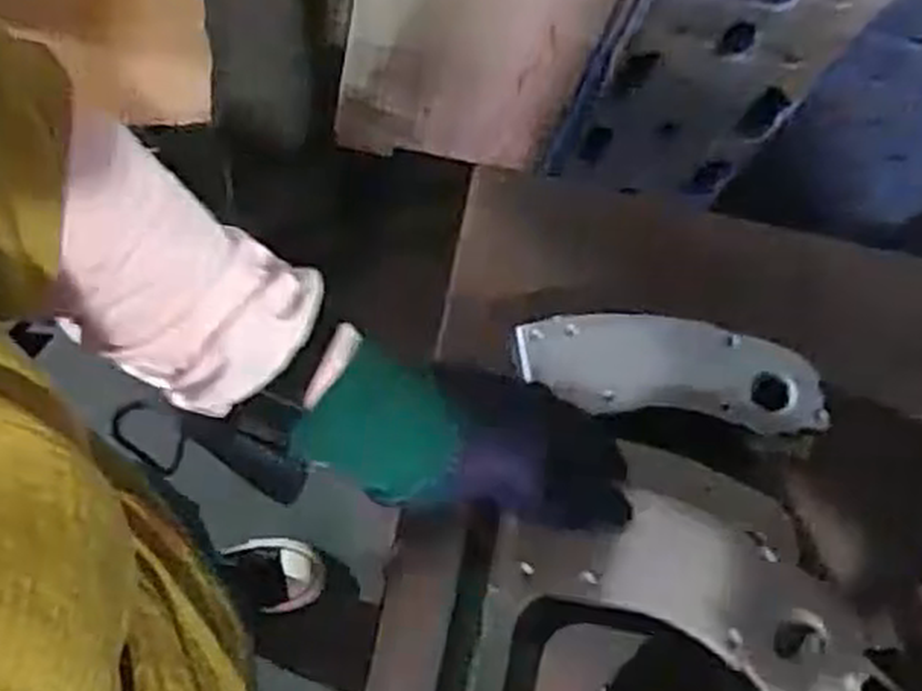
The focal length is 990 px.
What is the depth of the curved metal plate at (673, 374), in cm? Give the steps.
Endpoints: (514, 350), (825, 394)
True size ≈ 18.9 cm
Size in the image = √((825 - 514)² + (394 - 350)²) = 314 px
Depth = focal length × true size / size in the image = 990 × 18.9 / 314 = 59.6 cm
